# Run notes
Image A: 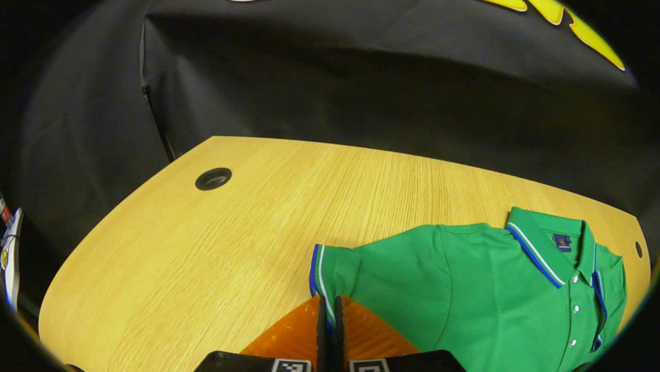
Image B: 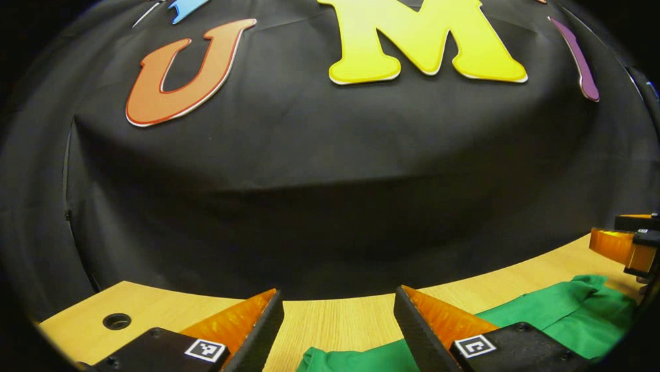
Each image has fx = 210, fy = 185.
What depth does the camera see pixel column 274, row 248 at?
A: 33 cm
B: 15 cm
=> A
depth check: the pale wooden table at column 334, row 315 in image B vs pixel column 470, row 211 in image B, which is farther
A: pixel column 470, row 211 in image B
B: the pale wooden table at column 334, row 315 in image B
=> A
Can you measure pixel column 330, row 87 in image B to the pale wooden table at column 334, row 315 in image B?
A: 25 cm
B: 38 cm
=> B
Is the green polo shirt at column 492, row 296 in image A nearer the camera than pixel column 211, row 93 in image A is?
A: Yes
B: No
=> A
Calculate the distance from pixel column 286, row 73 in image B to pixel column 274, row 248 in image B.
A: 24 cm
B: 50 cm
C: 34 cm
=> C
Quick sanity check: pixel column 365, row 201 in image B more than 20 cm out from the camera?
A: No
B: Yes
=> B
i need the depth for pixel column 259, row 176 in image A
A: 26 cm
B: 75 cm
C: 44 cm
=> A
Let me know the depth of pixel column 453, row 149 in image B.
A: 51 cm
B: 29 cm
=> B
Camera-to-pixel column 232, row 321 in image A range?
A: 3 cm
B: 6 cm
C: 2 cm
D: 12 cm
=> D
